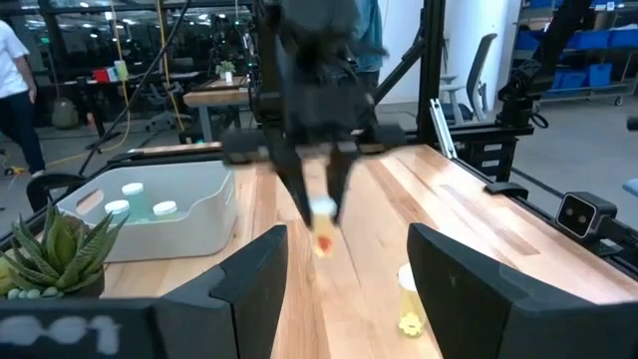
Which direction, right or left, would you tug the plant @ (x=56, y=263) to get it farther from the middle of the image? Left
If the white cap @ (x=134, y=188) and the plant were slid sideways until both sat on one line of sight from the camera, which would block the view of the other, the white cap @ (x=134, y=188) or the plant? The plant
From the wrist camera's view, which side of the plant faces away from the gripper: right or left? Left
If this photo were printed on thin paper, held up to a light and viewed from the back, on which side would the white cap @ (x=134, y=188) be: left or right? Right
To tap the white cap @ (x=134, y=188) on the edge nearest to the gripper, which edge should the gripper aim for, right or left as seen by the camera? Right
